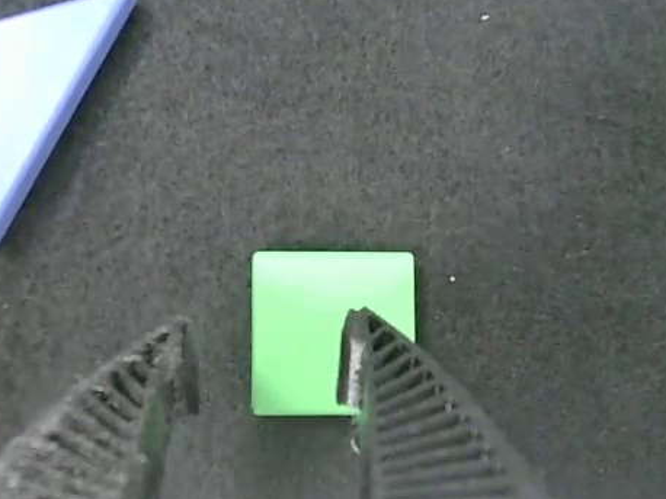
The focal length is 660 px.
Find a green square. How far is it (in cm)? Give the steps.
Pixel: (325, 313)
Opposite edges: (332, 250), (332, 415)
Apparent size = 415 - 250 = 165 px
Real size ~ 3.6 cm
Distance from the camera = focal length * real size / apparent size = 660 * 3.6 / 165 = 14.4 cm
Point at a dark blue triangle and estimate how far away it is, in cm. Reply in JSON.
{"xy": [23, 95], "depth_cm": 14.7}
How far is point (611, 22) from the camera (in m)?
0.157
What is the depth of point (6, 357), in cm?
15.0
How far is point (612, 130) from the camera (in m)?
0.155
